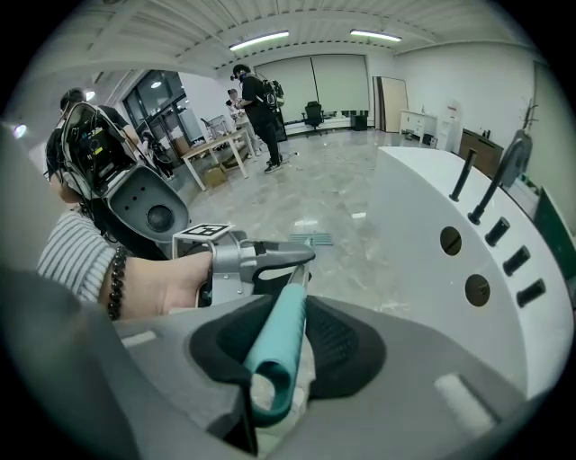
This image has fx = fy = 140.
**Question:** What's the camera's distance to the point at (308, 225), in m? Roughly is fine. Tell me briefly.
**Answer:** The camera sees the point at (308, 225) at a depth of 1.2 m.

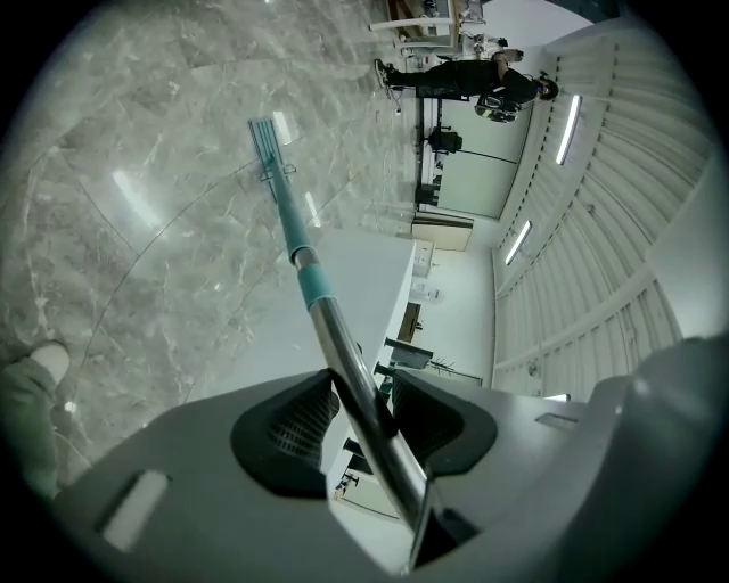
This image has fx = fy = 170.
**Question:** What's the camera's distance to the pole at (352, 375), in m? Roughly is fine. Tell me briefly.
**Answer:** The camera sees the pole at (352, 375) at a depth of 0.1 m.

